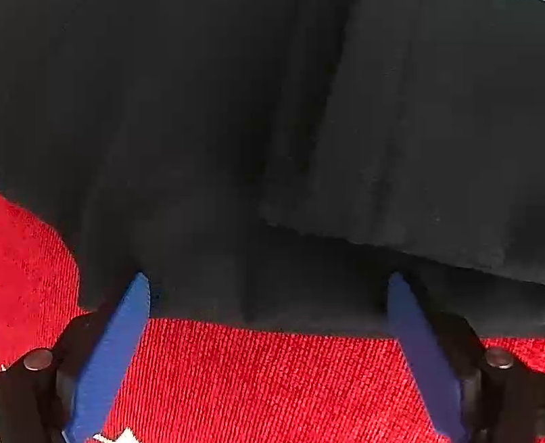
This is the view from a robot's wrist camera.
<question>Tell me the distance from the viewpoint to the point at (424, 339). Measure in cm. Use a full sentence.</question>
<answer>The range from the camera to the point at (424, 339) is 9.0 cm.</answer>
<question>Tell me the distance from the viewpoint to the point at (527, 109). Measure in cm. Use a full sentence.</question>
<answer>The range from the camera to the point at (527, 109) is 9.9 cm.</answer>
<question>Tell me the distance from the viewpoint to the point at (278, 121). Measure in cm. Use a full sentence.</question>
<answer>The range from the camera to the point at (278, 121) is 11.9 cm.</answer>
